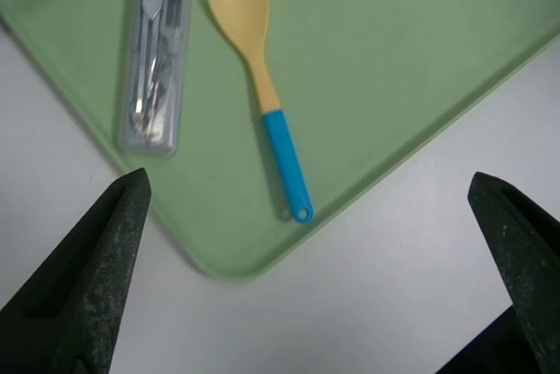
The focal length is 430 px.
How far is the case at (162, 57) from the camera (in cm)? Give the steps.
True size ≈ 3.6 cm
Endpoints: (127, 54), (184, 59)
Size in the image = √((184 - 127)² + (59 - 54)²) = 57 px
Depth = focal length × true size / size in the image = 430 × 3.6 / 57 = 27.2 cm
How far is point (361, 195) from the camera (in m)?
0.307
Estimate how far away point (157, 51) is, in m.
0.274
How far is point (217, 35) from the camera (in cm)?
29.1
